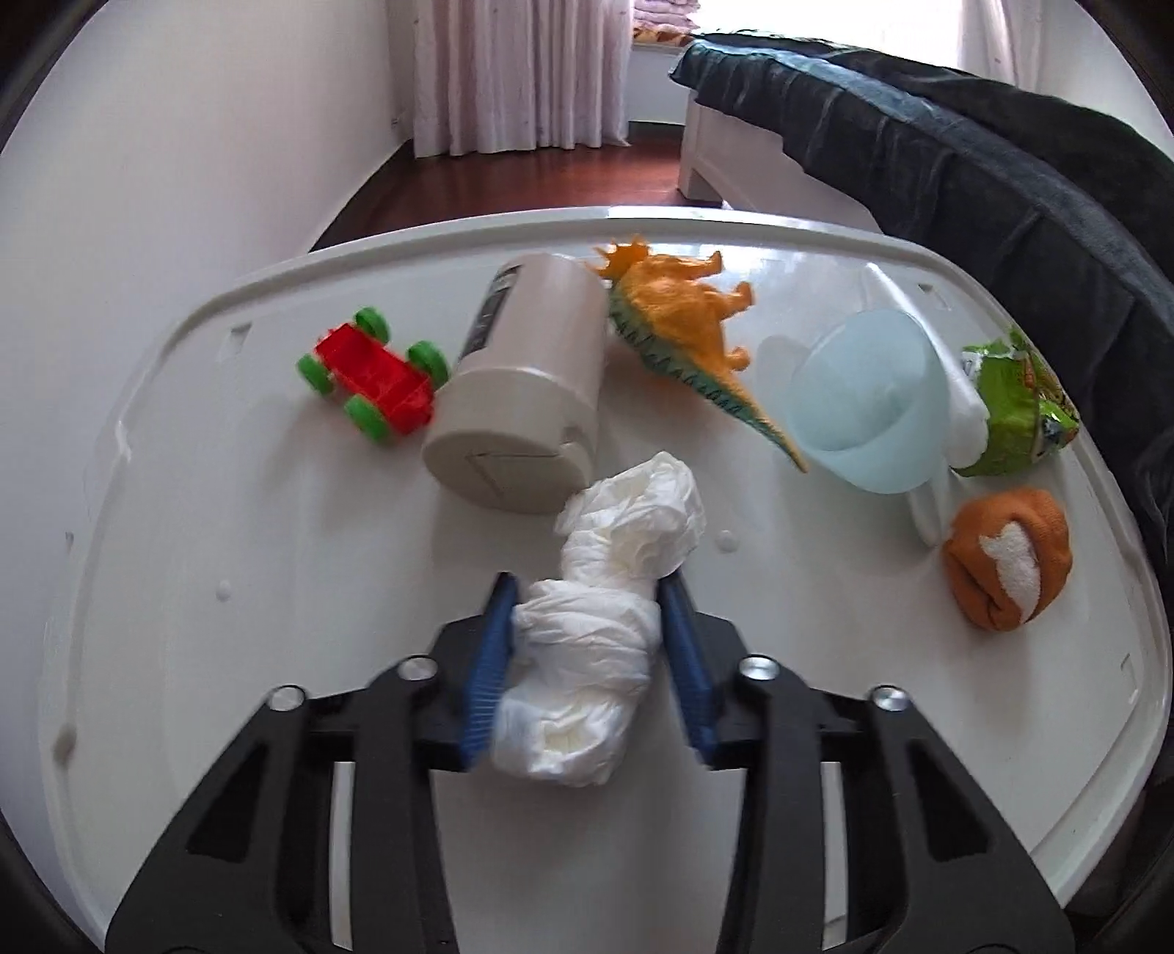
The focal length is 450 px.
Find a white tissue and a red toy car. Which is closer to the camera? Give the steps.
White tissue: at (588, 627), depth ≈ 9.4 cm
Red toy car: at (389, 389), depth ≈ 14.7 cm
Depths: 9.4 < 14.7
Answer: white tissue
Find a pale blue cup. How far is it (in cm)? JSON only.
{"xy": [866, 369], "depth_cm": 14.0}
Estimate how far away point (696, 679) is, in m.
0.077
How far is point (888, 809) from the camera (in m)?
0.041
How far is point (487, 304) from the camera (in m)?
0.135
